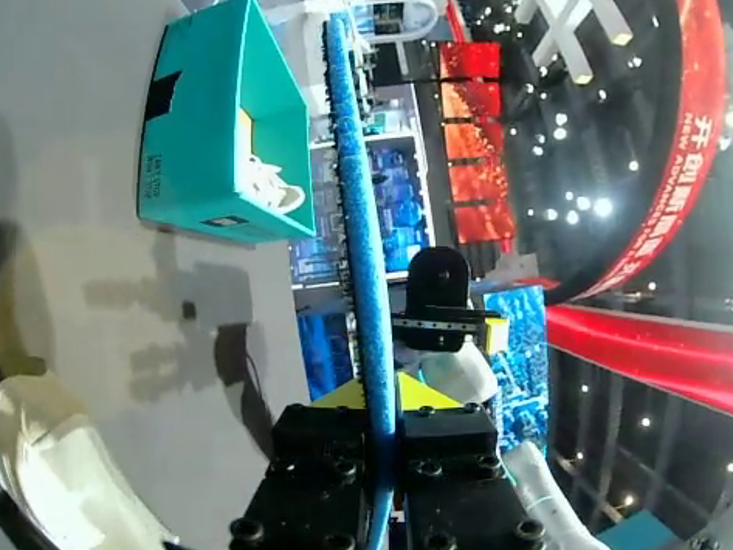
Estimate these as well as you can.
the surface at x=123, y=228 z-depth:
1 ft
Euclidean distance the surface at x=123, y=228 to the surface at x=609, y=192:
18 ft
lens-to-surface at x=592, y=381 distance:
15 ft
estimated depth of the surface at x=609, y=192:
13 ft
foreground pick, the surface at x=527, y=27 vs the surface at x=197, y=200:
the surface at x=197, y=200
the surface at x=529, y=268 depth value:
19 ft
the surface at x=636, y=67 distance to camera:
9 ft
